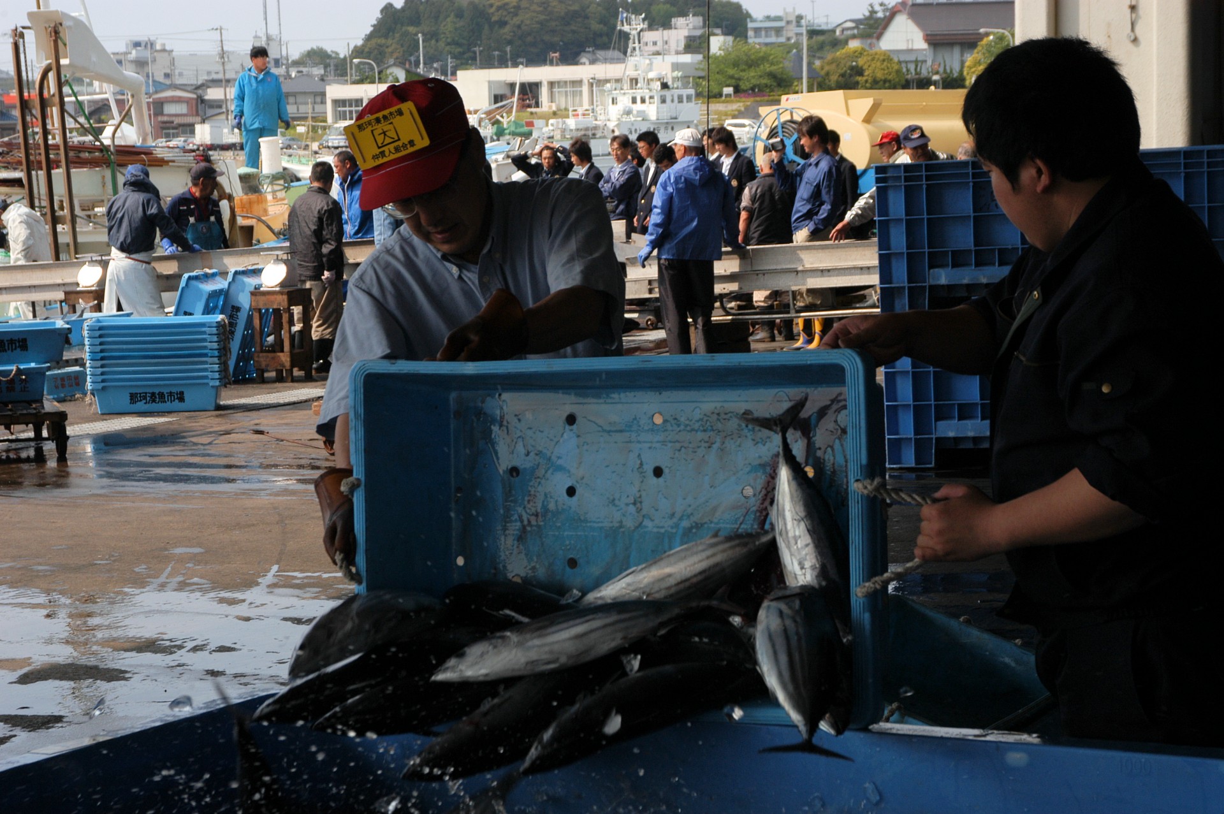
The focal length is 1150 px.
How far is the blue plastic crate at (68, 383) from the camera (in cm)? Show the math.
Edges: (44, 383), (86, 383)
Actual size ≈ 32.3 cm
Size in the image = 86 - 44 = 42 px
Depth = focal length × actual size / size in the image = 1150 × 32.3 / 42 = 884.4 cm
